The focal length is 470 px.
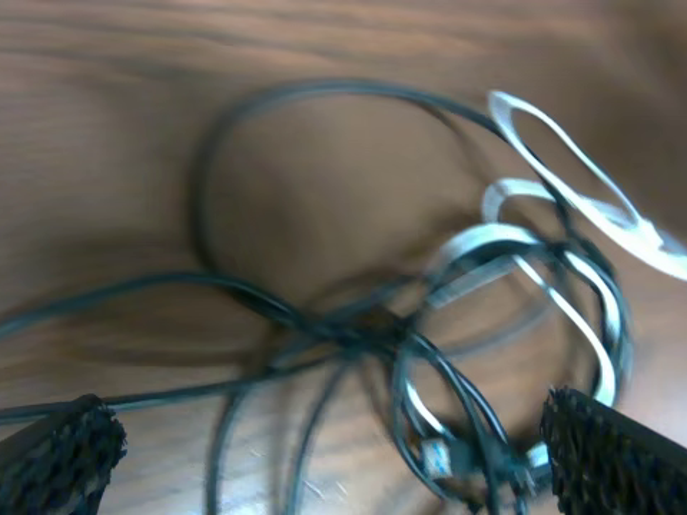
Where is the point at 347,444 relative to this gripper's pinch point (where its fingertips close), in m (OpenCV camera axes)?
(0.005, 0.043, 0.097)

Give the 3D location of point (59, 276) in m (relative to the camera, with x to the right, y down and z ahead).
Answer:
(-0.107, 0.007, 0.170)

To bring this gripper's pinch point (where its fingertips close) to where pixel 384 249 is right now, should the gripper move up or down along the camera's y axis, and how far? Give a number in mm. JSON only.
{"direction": "up", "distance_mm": 38}

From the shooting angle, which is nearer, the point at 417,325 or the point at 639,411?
the point at 417,325

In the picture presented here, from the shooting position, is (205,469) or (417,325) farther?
(417,325)

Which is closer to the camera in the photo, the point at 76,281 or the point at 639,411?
the point at 76,281

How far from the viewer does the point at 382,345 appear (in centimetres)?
20.6

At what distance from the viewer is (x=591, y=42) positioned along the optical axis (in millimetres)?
298

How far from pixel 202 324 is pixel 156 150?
76mm

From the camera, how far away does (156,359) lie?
0.574 feet

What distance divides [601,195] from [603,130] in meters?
0.043

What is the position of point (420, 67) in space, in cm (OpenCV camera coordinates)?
(4.1, -10.1, 24.8)

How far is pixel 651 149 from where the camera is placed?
0.964 feet

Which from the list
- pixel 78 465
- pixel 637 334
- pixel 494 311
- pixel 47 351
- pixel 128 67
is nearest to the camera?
pixel 78 465

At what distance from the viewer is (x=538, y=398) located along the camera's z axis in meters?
0.227

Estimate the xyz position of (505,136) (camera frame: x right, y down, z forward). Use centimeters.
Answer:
(8.9, -6.6, 25.7)

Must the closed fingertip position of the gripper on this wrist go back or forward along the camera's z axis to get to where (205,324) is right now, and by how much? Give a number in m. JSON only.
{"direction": "forward", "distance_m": 0.089}

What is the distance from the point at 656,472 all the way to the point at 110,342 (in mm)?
168

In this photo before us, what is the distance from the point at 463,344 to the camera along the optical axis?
22.0 cm

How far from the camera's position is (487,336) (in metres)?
0.225

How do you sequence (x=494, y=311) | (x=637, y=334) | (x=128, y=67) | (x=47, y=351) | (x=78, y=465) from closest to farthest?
(x=78, y=465) → (x=47, y=351) → (x=128, y=67) → (x=494, y=311) → (x=637, y=334)

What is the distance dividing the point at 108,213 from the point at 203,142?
0.165 feet

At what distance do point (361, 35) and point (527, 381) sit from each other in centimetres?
19.3

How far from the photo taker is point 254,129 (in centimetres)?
21.0

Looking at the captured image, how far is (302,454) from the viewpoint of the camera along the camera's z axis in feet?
0.607

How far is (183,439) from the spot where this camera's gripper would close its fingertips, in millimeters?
101

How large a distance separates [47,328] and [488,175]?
21.3 cm
